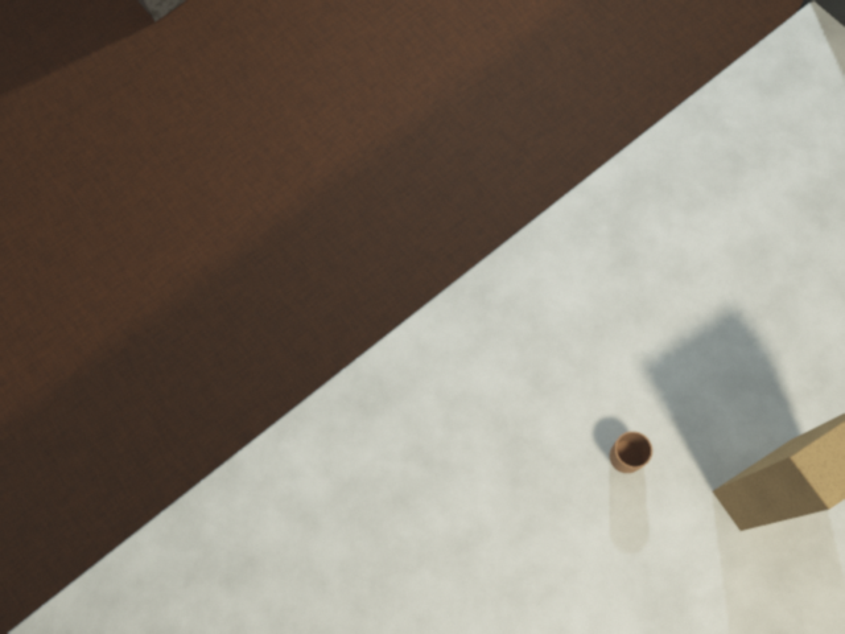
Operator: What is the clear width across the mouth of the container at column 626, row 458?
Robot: 3 cm
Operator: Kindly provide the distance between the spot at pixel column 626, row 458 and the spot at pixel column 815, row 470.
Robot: 26 cm
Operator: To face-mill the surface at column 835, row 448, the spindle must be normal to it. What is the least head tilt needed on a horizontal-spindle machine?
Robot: 90°
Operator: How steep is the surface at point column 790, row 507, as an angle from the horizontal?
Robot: 90°
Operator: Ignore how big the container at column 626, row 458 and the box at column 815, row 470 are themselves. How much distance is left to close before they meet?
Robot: 7 cm
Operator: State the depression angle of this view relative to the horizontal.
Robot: 72°
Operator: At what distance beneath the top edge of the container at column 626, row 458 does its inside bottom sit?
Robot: 4 cm
